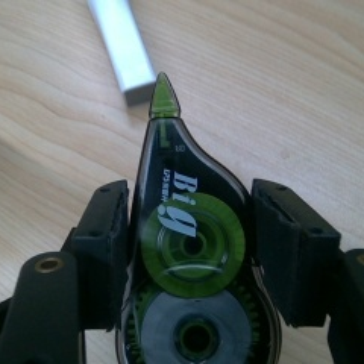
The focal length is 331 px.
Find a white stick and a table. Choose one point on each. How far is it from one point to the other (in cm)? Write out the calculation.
White stick: at (125, 46), depth ≈ 17.1 cm
Table: at (332, 91), depth ≈ 18.3 cm
Gap in the image plane ≈ 11.6 cm
Depth gap = 18.3 − 17.1 = 1.2 cm
Total distance = √(gap in the image plane² + depth gap²) = √(11.6² + 1.2²) = 11.7 cm
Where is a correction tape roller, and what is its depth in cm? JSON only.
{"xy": [190, 234], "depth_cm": 8.8}
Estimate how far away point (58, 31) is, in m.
0.201
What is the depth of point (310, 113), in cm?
17.9
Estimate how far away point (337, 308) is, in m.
0.068
